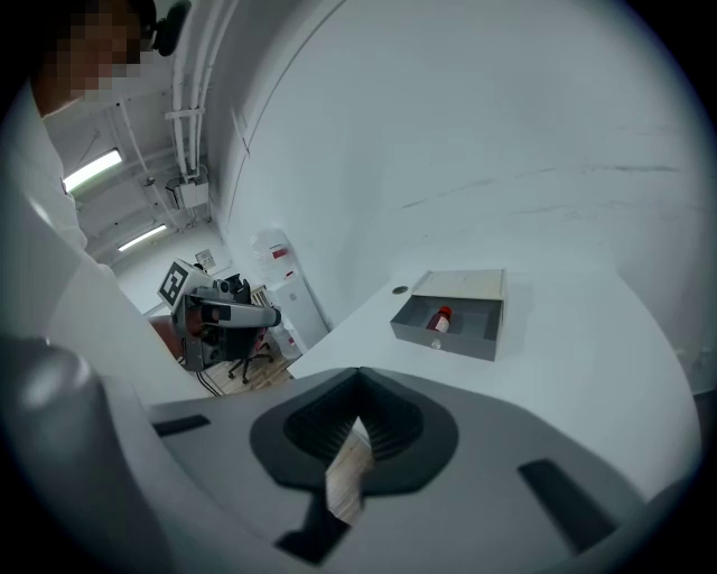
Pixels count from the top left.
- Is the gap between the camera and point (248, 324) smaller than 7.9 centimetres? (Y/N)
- N
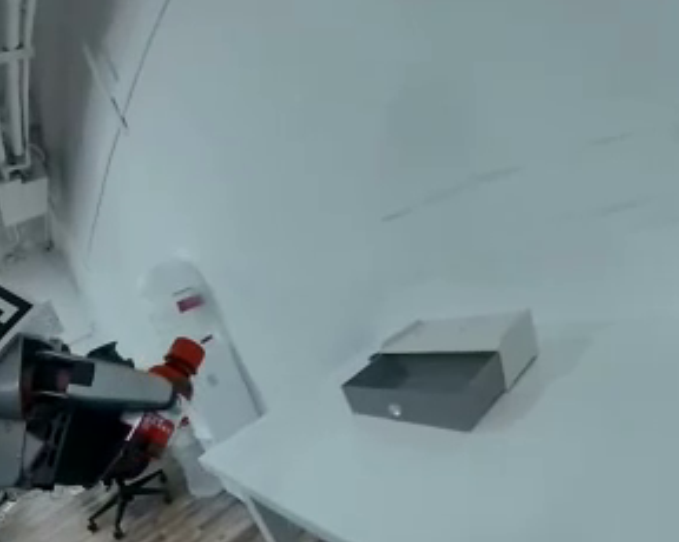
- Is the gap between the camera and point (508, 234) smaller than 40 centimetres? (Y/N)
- N
